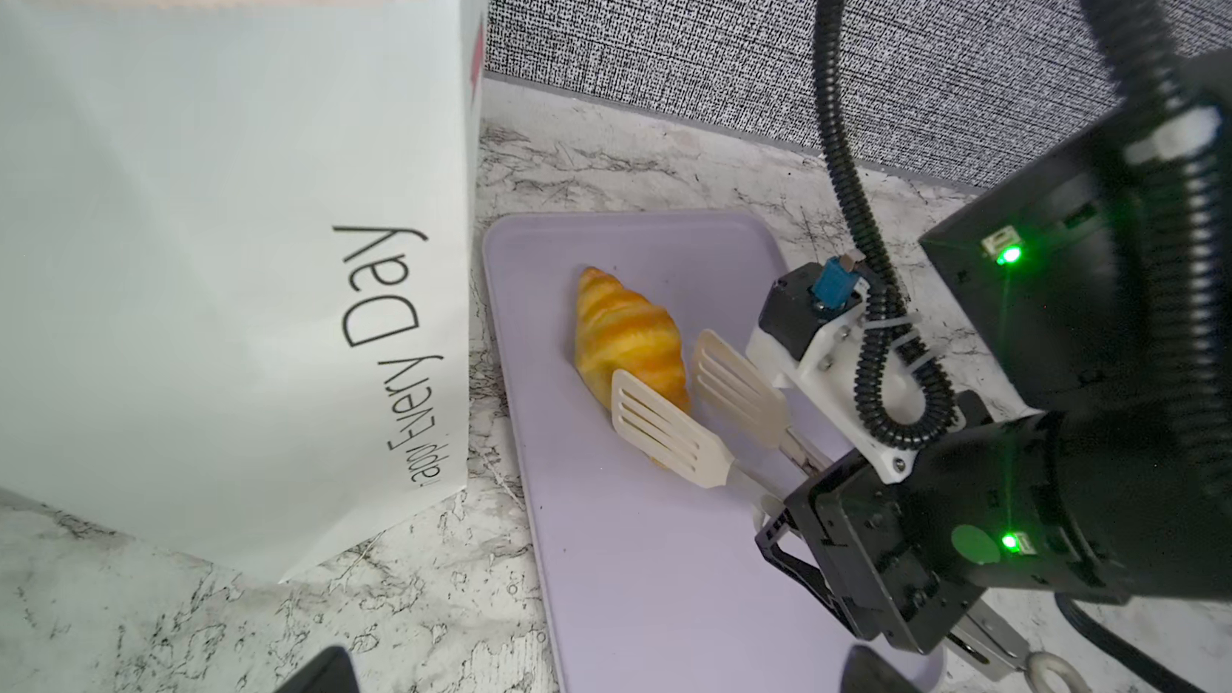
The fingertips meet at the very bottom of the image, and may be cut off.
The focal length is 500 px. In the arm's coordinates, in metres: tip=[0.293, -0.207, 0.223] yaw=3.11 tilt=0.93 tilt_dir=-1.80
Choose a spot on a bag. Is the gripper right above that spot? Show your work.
Bag: at (171, 243)
Spot straight below the gripper: (490, 653)
Error right in the image ≈ -0.081 m
Error up in the image ≈ 0.066 m
Image right, in the arm's axes = (cos(yaw), sin(yaw)) = (cos(3.11), sin(3.11)) = (-1.000, 0.032)
Image up, in the arm's axes = (-sin(yaw), cos(yaw)) = (-0.032, -1.000)
Move = error right × image right + error up × image up = -0.081 × (-1.000, 0.032) + 0.066 × (-0.032, -1.000) = (0.079, -0.069) m
Target = tip + move = (0.293, -0.207) + (0.079, -0.069) = (0.372, -0.276) m
Distance to move = √(0.079² + (-0.069)²) = 0.105 m
Lined up (within 0.02 m)? 0.105 ≥ 0.02, so no
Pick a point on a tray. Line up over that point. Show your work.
Tray: at (668, 629)
Spot straight below the gripper: (490, 653)
Error right in the image ≈ 0.109 m
Error up in the image ≈ 0.011 m
Image right, in the arm's axes = (cos(yaw), sin(yaw)) = (cos(3.11), sin(3.11)) = (-1.000, 0.032)
Image up, in the arm's axes = (-sin(yaw), cos(yaw)) = (-0.032, -1.000)
Move = error right × image right + error up × image up = 0.109 × (-1.000, 0.032) + 0.011 × (-0.032, -1.000) = (-0.109, -0.008) m
Target = tip + move = (0.293, -0.207) + (-0.109, -0.008) = (0.184, -0.215) m
Distance to move = √((-0.109)² + (-0.008)²) = 0.109 m
Lined up to begin with (within 0.02 m)? 0.109 ≥ 0.02, so no
